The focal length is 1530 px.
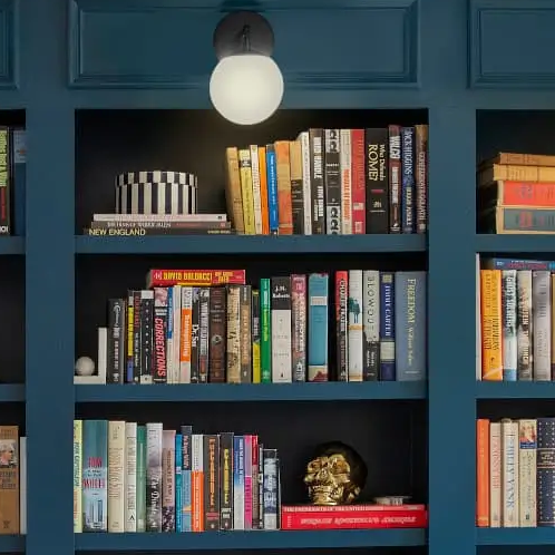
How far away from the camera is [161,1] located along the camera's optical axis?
3660 millimetres

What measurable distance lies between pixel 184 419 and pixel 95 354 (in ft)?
0.94

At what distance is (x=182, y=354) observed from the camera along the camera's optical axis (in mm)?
3657

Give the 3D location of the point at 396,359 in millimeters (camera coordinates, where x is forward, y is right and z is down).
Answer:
(3735, 286, 198)

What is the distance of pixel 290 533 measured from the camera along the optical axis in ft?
11.9

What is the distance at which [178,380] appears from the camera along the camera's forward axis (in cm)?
366

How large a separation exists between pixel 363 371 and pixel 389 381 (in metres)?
0.07

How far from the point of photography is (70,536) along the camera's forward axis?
142 inches

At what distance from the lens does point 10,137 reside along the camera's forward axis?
3655mm

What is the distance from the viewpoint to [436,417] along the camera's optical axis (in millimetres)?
3692

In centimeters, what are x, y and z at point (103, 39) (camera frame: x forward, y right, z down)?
(365, -42, -57)

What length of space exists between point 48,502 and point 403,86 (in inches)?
51.5

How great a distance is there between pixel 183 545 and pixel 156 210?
0.81m

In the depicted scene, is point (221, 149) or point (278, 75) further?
point (221, 149)

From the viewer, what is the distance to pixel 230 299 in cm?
367

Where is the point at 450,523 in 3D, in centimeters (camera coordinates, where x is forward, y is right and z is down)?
(370, 41, 59)

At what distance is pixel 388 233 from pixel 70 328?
2.61 feet

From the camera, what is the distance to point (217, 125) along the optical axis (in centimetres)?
401

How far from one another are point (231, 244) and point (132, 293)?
266 mm
